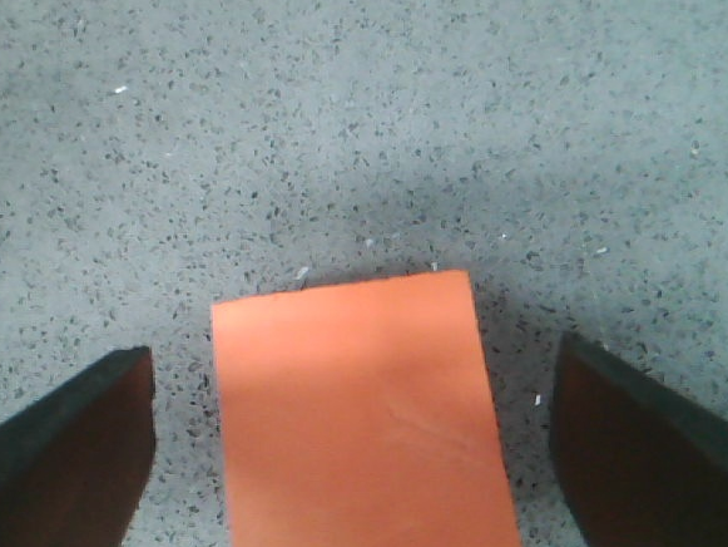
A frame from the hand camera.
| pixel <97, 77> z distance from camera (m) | 0.220 |
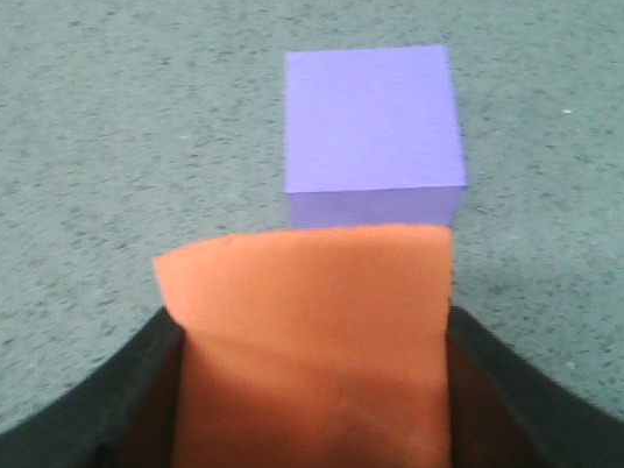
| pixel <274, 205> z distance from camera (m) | 0.256 |
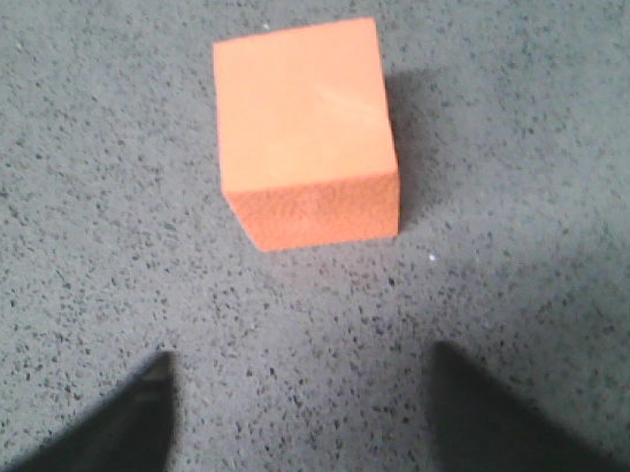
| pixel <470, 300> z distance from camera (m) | 0.224 |
